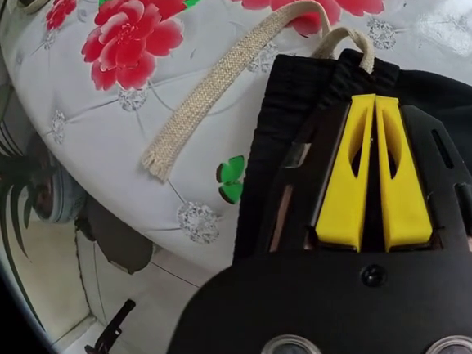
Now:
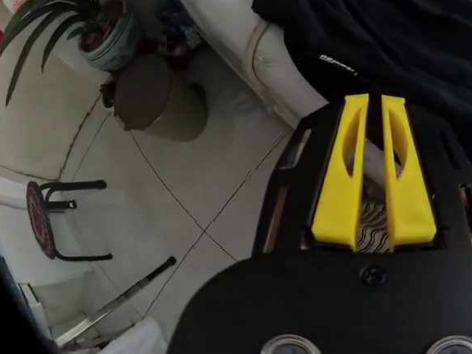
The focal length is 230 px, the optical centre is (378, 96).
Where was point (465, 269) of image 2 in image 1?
on the gripper
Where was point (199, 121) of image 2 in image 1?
hidden
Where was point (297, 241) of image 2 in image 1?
on the gripper
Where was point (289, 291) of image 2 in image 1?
on the gripper
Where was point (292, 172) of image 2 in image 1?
on the gripper
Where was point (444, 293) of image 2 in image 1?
on the gripper
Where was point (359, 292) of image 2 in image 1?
on the gripper
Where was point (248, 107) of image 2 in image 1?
hidden
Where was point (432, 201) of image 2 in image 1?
on the gripper
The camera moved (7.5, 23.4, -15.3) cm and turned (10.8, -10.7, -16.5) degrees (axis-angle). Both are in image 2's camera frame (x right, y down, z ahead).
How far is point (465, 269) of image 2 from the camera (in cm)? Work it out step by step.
In image 1: it moves with the camera, so can't triangulate
Depth by eye ≈ 4.6 cm
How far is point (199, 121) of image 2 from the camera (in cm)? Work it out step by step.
In image 1: hidden, so can't triangulate
Depth by eye ≈ 82.0 cm
